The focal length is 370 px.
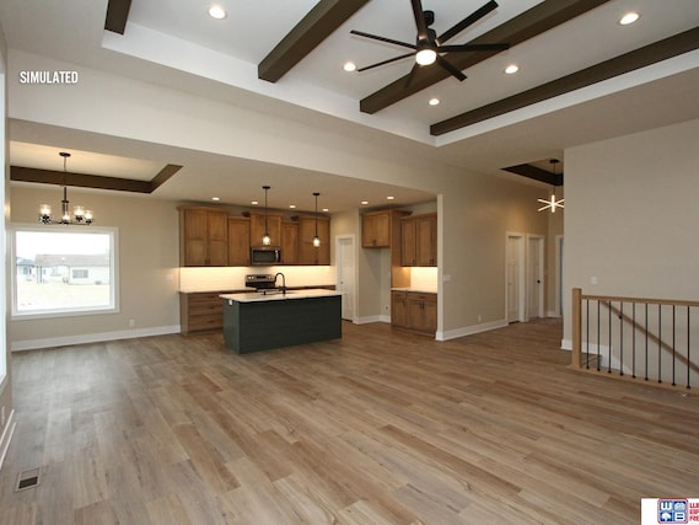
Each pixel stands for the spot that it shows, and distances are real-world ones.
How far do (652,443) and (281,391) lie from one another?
11.0 ft

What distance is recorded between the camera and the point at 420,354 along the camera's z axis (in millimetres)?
5690

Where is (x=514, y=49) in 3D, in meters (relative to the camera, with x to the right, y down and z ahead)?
(1.56, -2.02, 3.47)

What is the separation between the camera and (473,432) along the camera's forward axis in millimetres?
3071

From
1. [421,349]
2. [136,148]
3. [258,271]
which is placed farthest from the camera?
[258,271]

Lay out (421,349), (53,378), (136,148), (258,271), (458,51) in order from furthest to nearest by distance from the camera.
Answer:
(258,271), (421,349), (53,378), (136,148), (458,51)

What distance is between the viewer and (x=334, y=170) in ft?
16.5

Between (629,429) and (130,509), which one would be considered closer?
(130,509)

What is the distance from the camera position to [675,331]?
4.74 meters

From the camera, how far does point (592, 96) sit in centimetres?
390

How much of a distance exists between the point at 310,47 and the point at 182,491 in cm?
349

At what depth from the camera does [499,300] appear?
7.87 metres

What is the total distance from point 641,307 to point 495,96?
349cm

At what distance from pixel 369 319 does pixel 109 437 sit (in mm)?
6417

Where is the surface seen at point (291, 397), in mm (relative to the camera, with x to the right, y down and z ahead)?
(-614, 1434, 3880)

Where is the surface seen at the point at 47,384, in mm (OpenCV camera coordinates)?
(-3643, 1466, 4399)

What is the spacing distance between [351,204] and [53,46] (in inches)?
226

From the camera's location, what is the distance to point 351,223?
9031 millimetres

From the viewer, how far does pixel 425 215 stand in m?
7.48

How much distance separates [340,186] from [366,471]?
4.38m

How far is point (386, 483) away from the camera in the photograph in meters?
2.36

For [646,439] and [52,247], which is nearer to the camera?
[646,439]

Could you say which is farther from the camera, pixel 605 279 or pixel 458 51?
pixel 605 279
